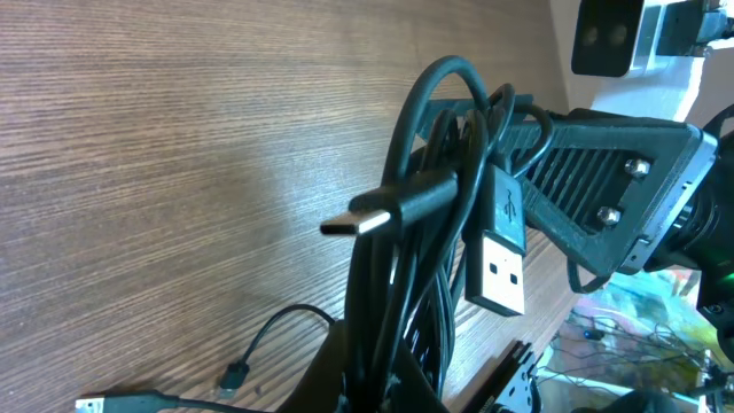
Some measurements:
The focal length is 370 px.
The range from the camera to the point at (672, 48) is 0.17 m.
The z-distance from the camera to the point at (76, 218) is 0.20 m.
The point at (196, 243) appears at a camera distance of 0.24 m.
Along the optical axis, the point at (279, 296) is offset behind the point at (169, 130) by 0.04 m.
